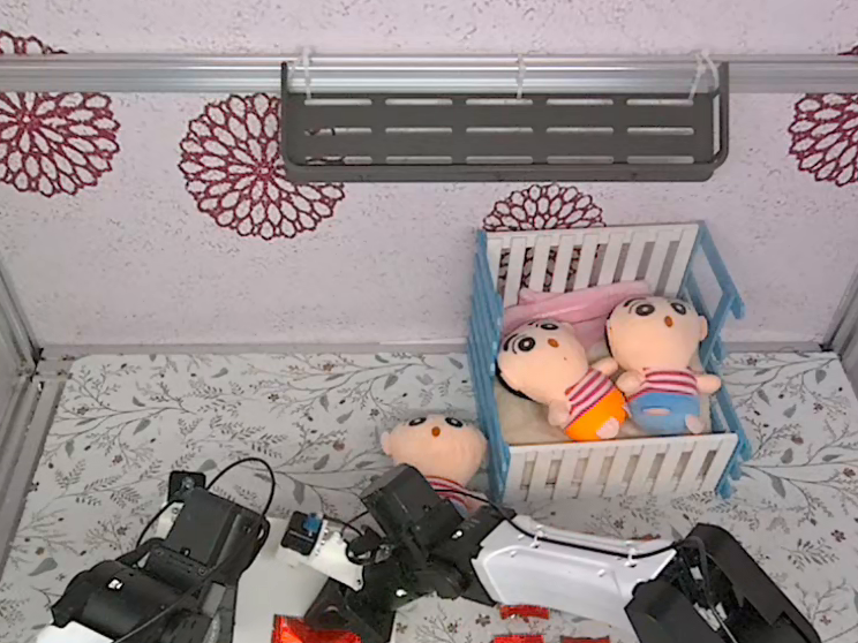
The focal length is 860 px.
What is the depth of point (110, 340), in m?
1.27
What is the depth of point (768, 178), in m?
1.09
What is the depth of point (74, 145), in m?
1.04
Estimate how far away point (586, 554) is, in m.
0.63
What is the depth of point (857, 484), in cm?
109.5
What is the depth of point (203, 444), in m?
1.14
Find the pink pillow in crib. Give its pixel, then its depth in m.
(584, 309), 1.136 m
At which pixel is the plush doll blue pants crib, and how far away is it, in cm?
(660, 338), 102.7 cm
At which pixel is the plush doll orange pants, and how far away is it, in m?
(541, 361), 1.041 m
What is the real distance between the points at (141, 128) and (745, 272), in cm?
81.7
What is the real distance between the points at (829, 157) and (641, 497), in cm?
48.5
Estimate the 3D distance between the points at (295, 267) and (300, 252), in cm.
2.6
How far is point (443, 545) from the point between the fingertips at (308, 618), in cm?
24.0
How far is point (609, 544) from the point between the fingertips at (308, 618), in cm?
39.8
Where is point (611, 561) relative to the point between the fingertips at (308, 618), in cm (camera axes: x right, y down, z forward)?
24.7, -10.8, -30.8
